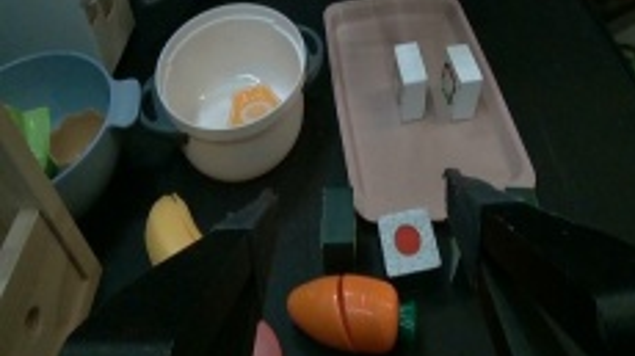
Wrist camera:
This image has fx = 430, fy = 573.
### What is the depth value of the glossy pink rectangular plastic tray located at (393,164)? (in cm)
35.3

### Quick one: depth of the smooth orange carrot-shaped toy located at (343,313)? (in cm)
25.5

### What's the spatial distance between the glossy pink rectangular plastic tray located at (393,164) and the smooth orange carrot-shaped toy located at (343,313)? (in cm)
12.2

